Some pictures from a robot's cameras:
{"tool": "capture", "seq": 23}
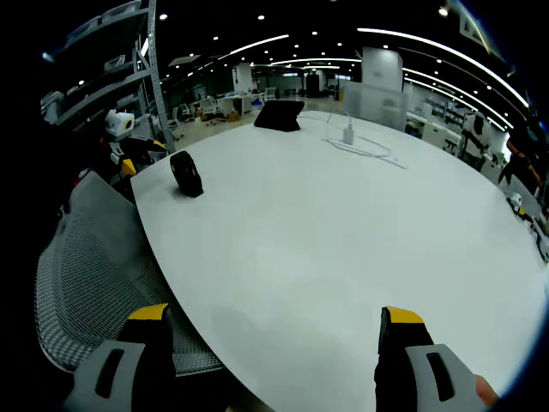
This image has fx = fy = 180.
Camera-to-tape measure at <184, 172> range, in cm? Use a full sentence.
From the viewpoint of this photo, the tape measure at <184, 172> is 34 centimetres away.
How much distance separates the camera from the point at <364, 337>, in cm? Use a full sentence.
The range from the camera to the point at <364, 337> is 14 centimetres.
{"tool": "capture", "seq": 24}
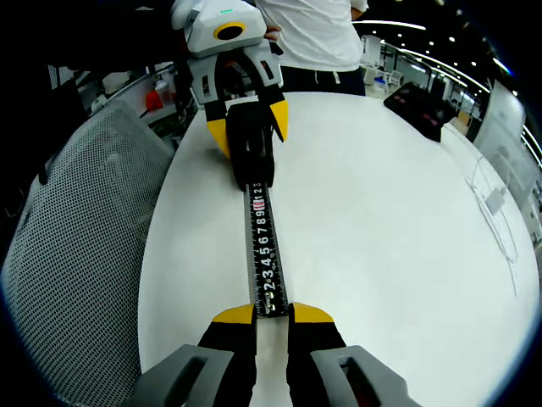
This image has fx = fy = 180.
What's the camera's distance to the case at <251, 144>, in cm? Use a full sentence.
From the viewpoint of this photo, the case at <251, 144> is 18 centimetres away.
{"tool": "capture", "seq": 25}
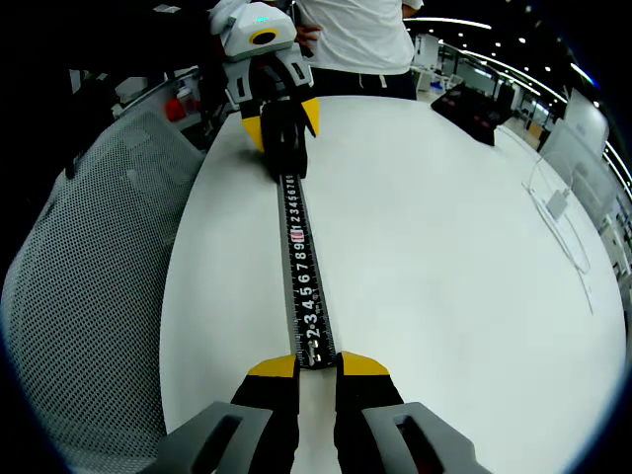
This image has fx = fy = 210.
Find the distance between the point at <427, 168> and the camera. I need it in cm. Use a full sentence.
Along the camera's viewing axis, the point at <427, 168> is 23 centimetres out.
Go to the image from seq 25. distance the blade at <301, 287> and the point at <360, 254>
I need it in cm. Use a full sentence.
As the crow flies, the blade at <301, 287> to the point at <360, 254> is 5 centimetres.
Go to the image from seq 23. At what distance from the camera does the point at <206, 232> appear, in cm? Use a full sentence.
The point at <206, 232> sits 26 centimetres from the camera.
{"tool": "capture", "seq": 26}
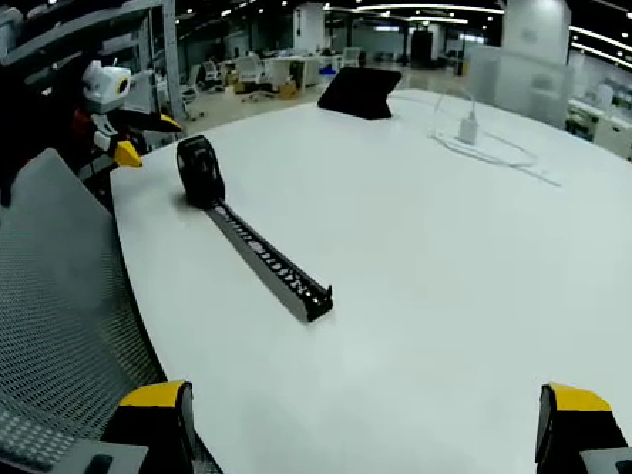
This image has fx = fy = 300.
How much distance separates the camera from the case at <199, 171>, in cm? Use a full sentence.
From the viewpoint of this photo, the case at <199, 171> is 37 centimetres away.
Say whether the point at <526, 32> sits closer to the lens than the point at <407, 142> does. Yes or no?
No
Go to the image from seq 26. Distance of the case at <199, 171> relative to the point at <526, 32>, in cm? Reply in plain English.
Straight-line distance, the point at <526, 32> to the case at <199, 171>: 508 centimetres.
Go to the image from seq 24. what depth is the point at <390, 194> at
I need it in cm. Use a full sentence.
The point at <390, 194> sits 18 centimetres from the camera.
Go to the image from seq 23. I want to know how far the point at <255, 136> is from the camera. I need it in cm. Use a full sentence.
From where the picture was taken, the point at <255, 136> is about 59 centimetres away.
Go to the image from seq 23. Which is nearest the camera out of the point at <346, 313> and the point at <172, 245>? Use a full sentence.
Between the point at <346, 313> and the point at <172, 245>, the one that comes first in depth is the point at <346, 313>.
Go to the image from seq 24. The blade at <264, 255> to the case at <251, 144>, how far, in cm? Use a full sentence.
distance from the blade at <264, 255> to the case at <251, 144> is roughly 11 centimetres
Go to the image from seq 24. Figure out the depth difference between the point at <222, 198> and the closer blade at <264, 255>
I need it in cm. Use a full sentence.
The difference in camera distance, the point at <222, 198> minus the blade at <264, 255>, is 4 centimetres.
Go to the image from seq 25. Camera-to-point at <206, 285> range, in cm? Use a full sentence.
Measured from the camera, the point at <206, 285> is 15 centimetres away.
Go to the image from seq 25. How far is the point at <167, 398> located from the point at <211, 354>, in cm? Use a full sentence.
Going straight from the point at <167, 398> to the point at <211, 354> covers 6 centimetres.
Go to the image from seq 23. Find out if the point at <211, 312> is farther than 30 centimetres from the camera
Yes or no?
No
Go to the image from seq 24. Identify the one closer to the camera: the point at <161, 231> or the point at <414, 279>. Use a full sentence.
Of the point at <414, 279> and the point at <161, 231>, the one nearer the lens is the point at <414, 279>.
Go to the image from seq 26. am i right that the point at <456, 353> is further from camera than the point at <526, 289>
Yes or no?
No
